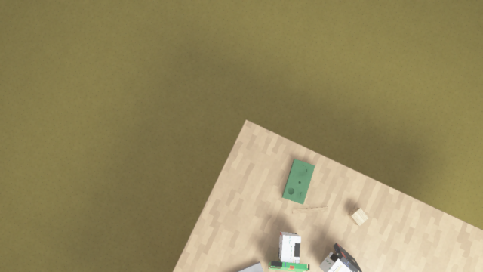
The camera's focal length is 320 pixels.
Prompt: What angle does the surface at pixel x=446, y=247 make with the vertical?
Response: 90°

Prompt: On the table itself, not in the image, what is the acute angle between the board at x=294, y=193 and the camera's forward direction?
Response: 19°

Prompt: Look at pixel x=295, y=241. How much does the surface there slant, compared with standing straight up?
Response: 90°

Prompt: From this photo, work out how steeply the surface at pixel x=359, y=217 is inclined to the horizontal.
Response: 1°

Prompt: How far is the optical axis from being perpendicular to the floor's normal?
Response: 81°

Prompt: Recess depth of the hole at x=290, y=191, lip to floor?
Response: 0.007 metres

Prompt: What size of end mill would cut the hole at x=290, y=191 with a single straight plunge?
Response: 0.020 metres

